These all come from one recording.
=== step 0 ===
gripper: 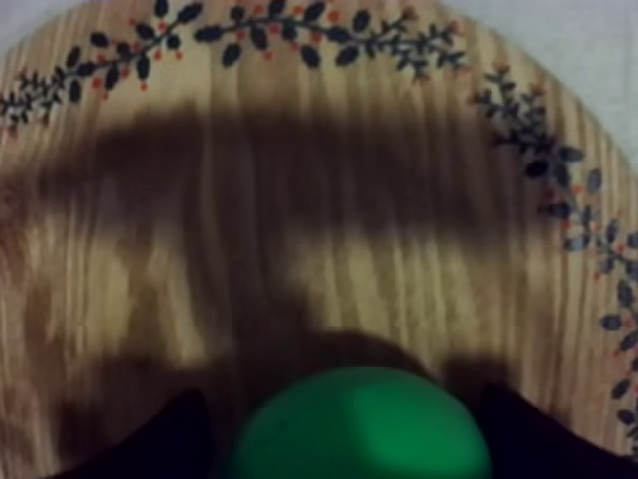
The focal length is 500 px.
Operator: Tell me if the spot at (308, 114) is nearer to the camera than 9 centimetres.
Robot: no
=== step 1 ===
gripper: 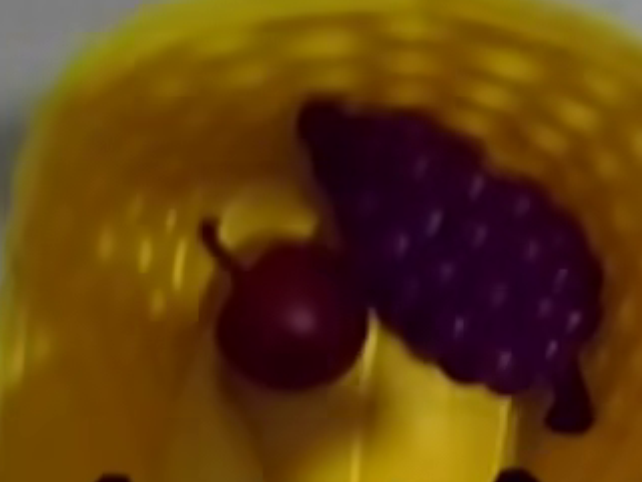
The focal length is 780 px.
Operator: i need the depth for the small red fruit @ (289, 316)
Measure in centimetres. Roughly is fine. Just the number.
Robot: 25
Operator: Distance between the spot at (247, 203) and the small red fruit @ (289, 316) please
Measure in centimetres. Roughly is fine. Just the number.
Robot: 5
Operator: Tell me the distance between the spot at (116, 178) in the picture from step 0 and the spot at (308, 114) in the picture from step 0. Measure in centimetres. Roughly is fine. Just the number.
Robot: 6
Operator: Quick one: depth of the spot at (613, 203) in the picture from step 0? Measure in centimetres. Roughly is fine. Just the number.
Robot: 13
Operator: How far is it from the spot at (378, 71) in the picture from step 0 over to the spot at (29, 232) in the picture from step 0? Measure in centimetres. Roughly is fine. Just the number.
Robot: 13
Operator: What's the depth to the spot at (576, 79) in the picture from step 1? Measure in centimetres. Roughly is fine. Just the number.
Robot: 20
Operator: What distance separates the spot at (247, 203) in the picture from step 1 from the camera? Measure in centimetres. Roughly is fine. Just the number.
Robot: 28
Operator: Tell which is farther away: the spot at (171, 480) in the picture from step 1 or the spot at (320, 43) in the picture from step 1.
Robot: spot at (171, 480) in the picture from step 1
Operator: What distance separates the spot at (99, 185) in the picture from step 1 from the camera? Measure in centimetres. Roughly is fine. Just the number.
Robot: 23
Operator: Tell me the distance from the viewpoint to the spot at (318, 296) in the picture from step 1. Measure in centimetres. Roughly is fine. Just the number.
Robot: 25
